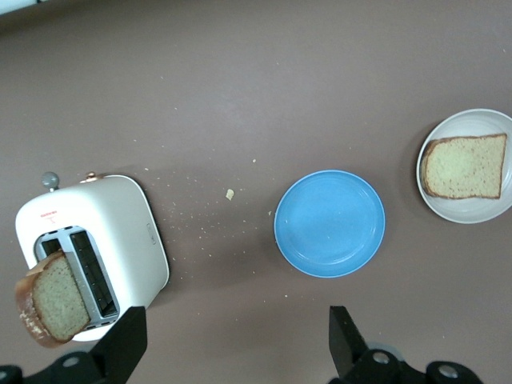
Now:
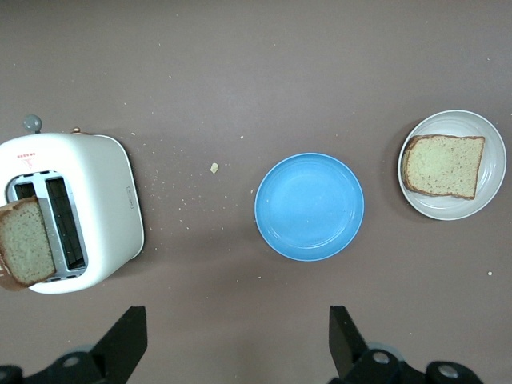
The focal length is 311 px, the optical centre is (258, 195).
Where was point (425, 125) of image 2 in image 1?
[442, 127]
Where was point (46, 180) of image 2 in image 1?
[70, 234]
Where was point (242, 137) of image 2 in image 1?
[254, 160]
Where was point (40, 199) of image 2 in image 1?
[67, 253]
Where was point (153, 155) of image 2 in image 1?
[168, 188]
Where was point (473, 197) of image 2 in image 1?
[498, 196]
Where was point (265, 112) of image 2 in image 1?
[275, 133]
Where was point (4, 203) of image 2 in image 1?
[34, 263]
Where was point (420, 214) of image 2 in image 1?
[443, 220]
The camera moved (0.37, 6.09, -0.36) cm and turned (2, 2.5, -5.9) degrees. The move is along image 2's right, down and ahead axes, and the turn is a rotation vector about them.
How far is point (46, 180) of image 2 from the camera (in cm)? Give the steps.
Same point in image 1: (70, 234)
Lens distortion: small
Corrected for the turn = (70, 234) rotated by (-2, -2.5, 5.9) degrees = (46, 225)
Disparity in y = 225 − 180 = 45 px
Pixels from centre = 225 − 195 = 30 px
Depth = (focal length × move down − pixels from centre × move ahead) / disparity = (311 × 6.09 − 30 × (-0.36)) / 45 = (1893.99 − (-10.8)) / 45 = 1904.79 / 45 = 42.3 cm
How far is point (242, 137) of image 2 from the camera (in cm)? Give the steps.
Same point in image 1: (254, 160)
Lens distortion: small
Corrected for the turn = (254, 160) rotated by (-2, -2.5, 5.9) degrees = (244, 170)
Disparity in y = 170 − 137 = 33 px
Pixels from centre = 170 − 195 = -25 px
Depth = (focal length × move down − pixels from centre × move ahead) / disparity = (311 × 6.09 − (-25) × (-0.36)) / 33 = (1893.99 − 9) / 33 = 1884.99 / 33 = 57.1 cm
